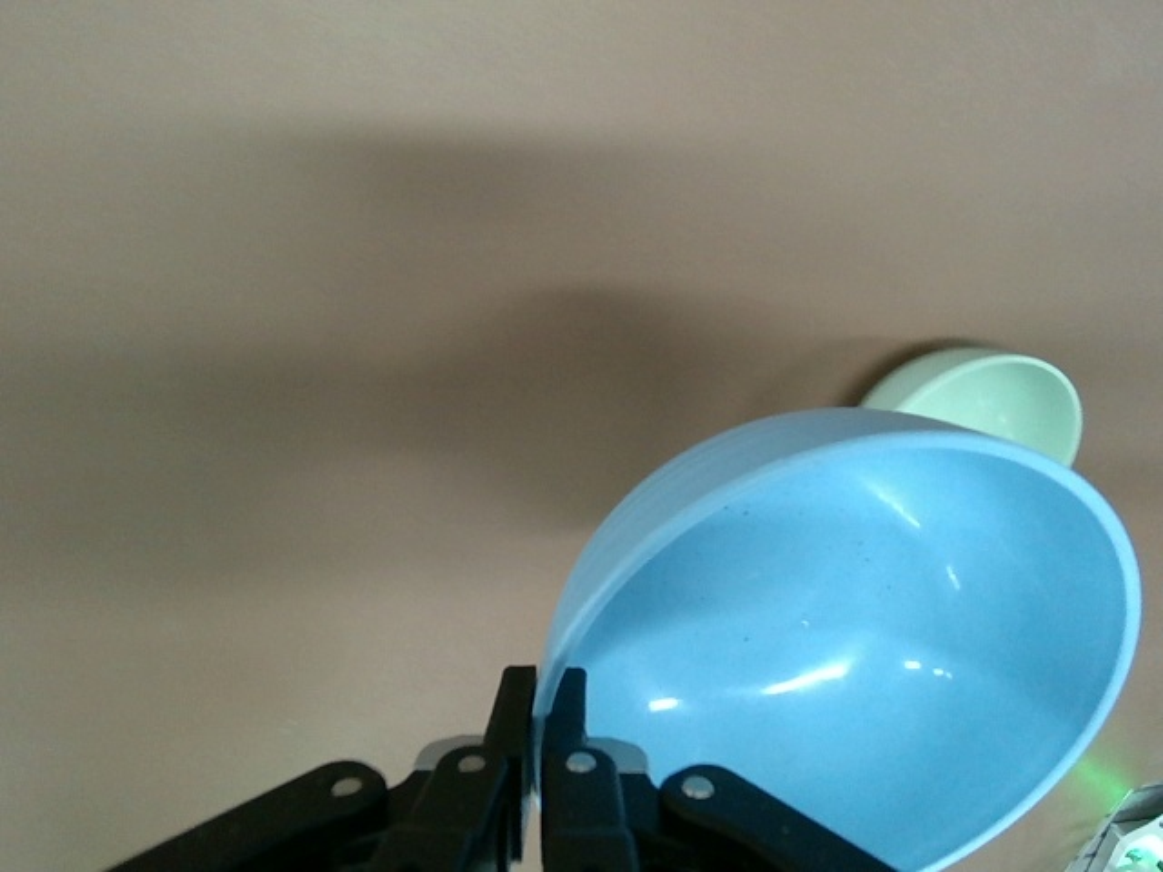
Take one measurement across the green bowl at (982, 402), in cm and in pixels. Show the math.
True size ≈ 10.8 cm
Edge pixels: (897, 367), (1082, 421)
Size in pixels = sqrt((1082 - 897)^2 + (421 - 367)^2) = 193 px
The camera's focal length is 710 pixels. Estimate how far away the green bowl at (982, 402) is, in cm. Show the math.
Depth = focal length * true size / size in pixels = 710 * 10.8 / 193 = 39.7 cm
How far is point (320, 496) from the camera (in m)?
0.375
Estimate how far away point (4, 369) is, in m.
0.309
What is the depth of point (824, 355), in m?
0.394
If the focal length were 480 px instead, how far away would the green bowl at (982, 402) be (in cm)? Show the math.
Depth = focal length * true size / size in pixels = 480 * 10.8 / 193 = 26.9 cm
